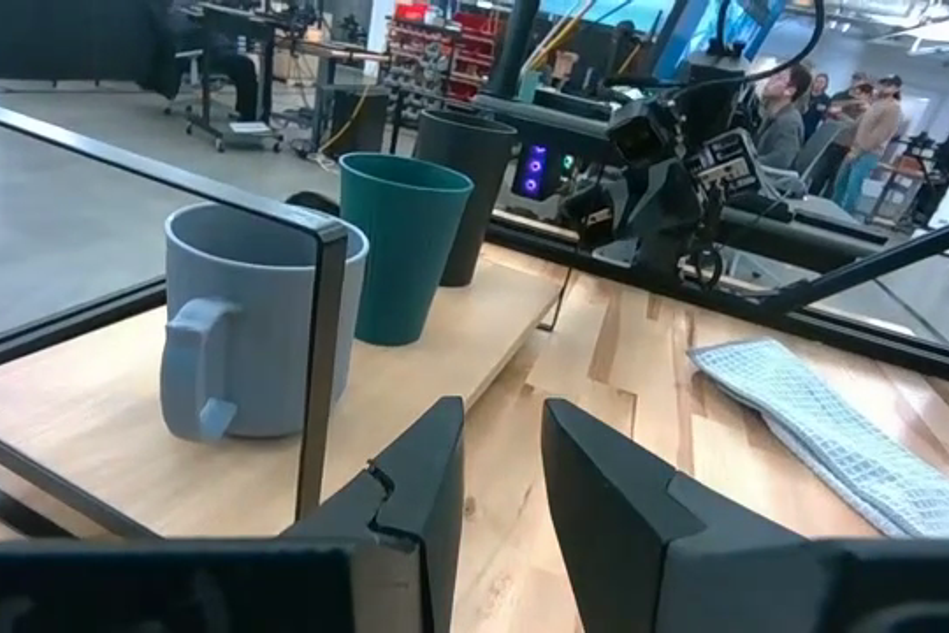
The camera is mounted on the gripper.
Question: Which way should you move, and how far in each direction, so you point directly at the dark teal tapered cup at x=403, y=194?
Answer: left: 3.9 cm and up: 1.3 cm

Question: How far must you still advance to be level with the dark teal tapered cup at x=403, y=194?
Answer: about 23.1 cm

